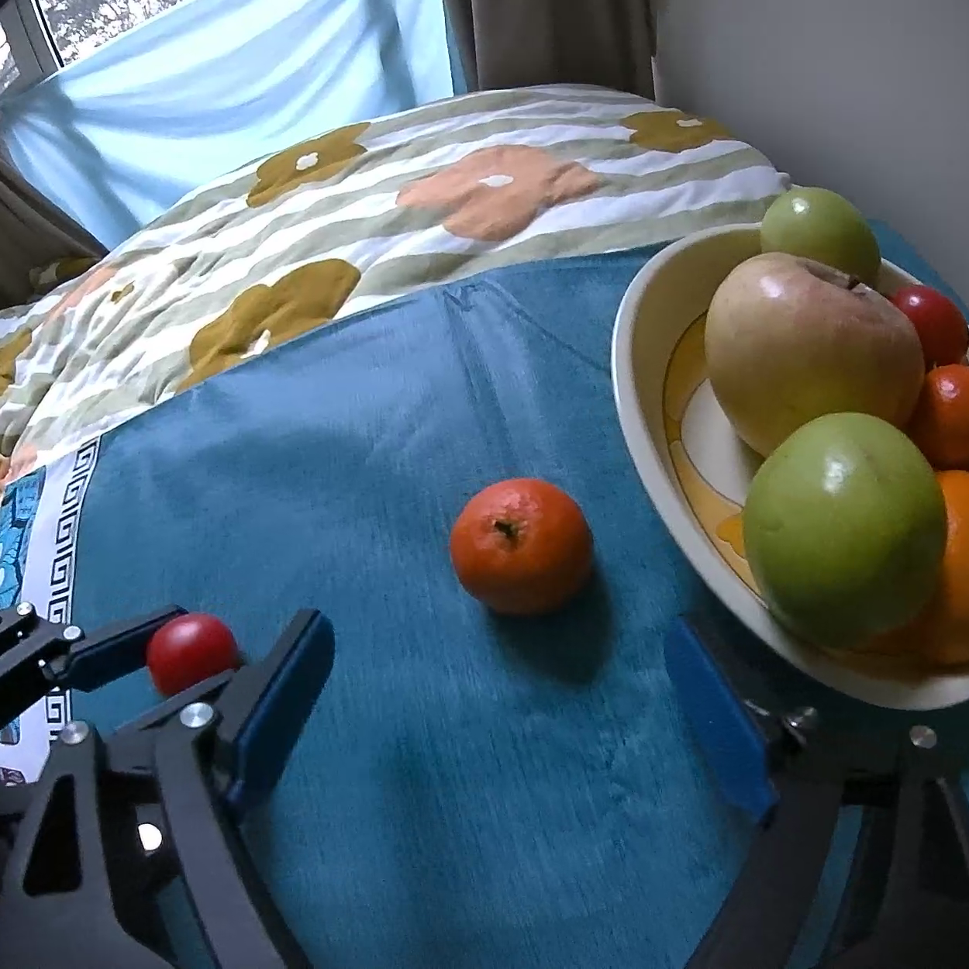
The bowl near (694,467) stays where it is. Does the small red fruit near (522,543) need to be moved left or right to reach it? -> right
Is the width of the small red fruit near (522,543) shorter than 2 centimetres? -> nope
